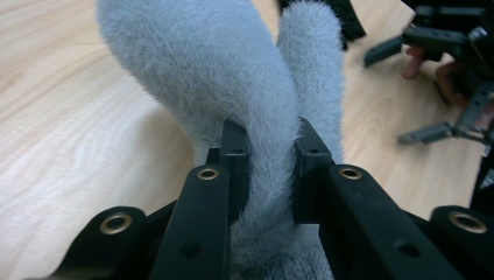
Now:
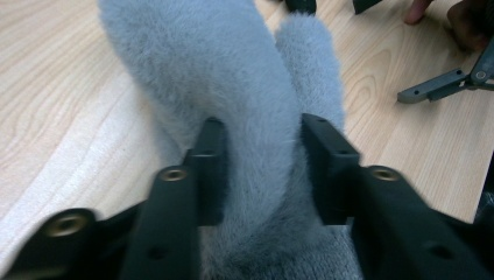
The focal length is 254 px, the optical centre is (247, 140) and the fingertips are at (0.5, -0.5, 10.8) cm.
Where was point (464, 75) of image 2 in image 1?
[450, 126]
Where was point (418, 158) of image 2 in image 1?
[414, 190]
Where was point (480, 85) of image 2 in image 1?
[462, 135]
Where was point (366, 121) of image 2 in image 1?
[373, 157]
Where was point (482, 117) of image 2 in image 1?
[464, 159]
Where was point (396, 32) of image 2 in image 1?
[396, 84]
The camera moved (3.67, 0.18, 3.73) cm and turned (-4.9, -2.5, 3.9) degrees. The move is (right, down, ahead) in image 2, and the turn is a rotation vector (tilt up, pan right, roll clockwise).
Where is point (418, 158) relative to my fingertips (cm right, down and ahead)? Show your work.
In image 1: (414, 190)
Lens distortion: small
With the camera's turn undone = (414, 190) rotated by (4.9, 2.5, -3.9) degrees = (431, 157)
Disparity in x = 431 - 418 = 13 px
Pixels from centre = 431 - 247 = 184 px
Depth = (focal length * move right - pixels from centre * move ahead) / disparity = (254 * 3.67 - 184 * 3.73) / 13 = (932.18 - 686.32) / 13 = 245.86 / 13 = 18.9 cm
Right of the camera: about 12.9 cm
Down from the camera: about 1.3 cm
Offset = (right, down, depth) - fingertips = (12.9, 1.3, 18.9) - (0.5, -0.5, 10.8) = (12.4, 1.8, 8.1) cm
Between the fingers? no
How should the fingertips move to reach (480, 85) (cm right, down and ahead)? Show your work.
In image 1: (462, 135)
Lens distortion: small
With the camera's turn undone = (462, 135) rotated by (4.9, 2.5, -3.9) degrees = (482, 97)
Disparity in y = 97 - 85 = 12 px
Pixels from centre = 97 - 140 = -43 px
Depth = (focal length * move down - pixels from centre * move ahead) / disparity = (254 * 0.18 - (-43) * 3.73) / 12 = (45.72 - (-160.39)) / 12 = 206.11 / 12 = 17.2 cm
Right of the camera: about 16.0 cm
Down from the camera: about -3.7 cm
Offset = (right, down, depth) - fingertips = (16.0, -3.7, 17.2) - (0.5, -0.5, 10.8) = (15.5, -3.2, 6.4) cm
Between the fingers? no
